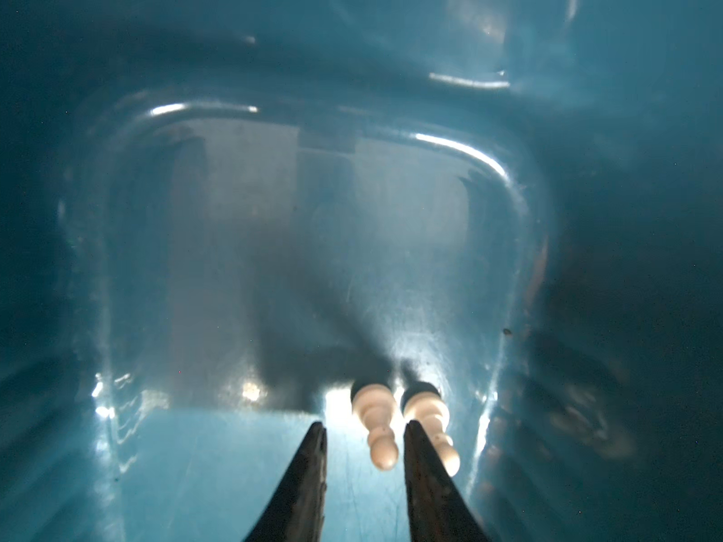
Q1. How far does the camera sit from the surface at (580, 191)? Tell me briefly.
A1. In camera coordinates, the surface at (580, 191) has a depth of 78 millimetres.

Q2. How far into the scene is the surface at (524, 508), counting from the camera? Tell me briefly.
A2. The distance from the camera to the surface at (524, 508) is 104 millimetres.

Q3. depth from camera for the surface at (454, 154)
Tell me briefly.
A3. In camera coordinates, the surface at (454, 154) has a depth of 86 millimetres.

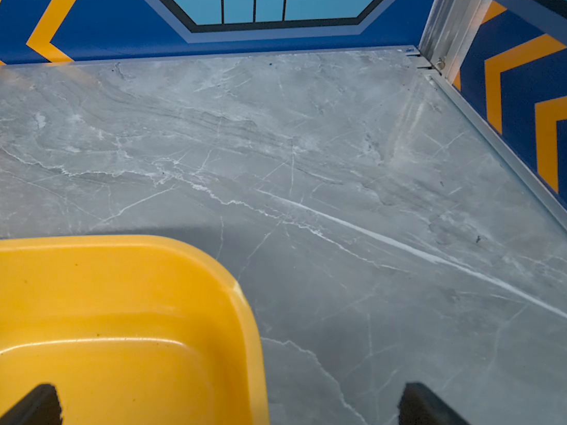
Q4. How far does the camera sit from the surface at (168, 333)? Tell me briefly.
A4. In camera coordinates, the surface at (168, 333) has a depth of 171 millimetres.

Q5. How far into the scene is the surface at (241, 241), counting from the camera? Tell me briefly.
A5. The distance from the camera to the surface at (241, 241) is 227 millimetres.

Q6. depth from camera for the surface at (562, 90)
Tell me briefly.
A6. In camera coordinates, the surface at (562, 90) has a depth of 347 millimetres.

